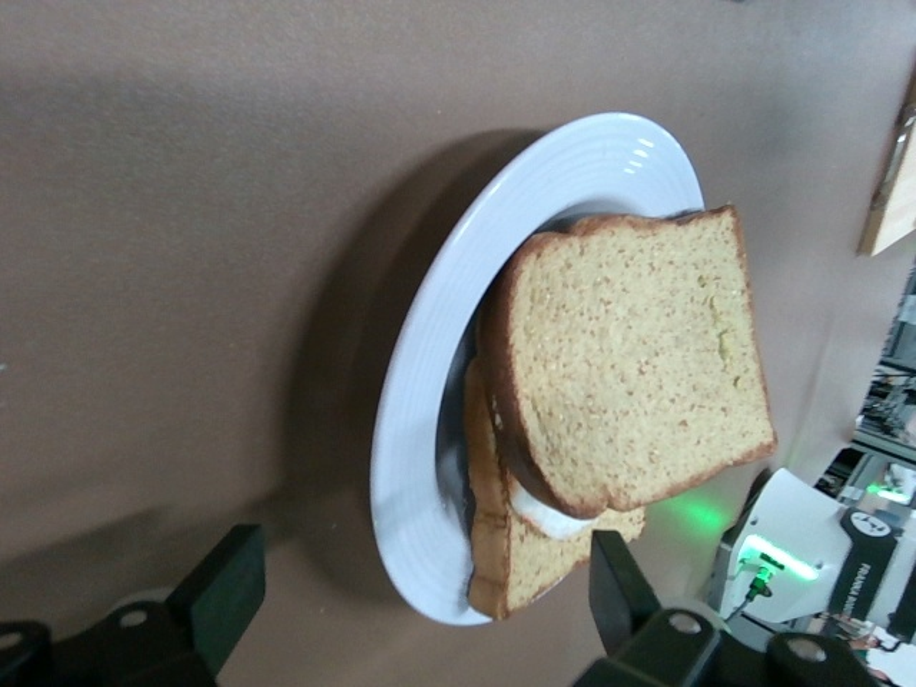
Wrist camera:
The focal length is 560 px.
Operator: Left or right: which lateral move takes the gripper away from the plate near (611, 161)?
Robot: Left.
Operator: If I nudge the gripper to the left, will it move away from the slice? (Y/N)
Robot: Y.
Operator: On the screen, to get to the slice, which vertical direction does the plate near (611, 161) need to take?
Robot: Down.
